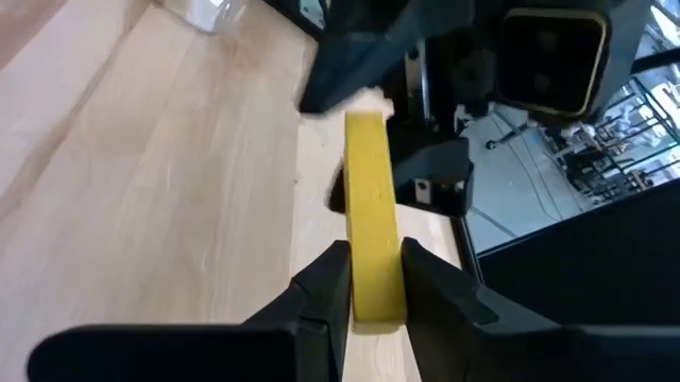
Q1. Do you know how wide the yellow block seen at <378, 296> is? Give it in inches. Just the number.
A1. 0.6

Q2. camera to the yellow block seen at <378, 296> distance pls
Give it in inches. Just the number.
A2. 3.6

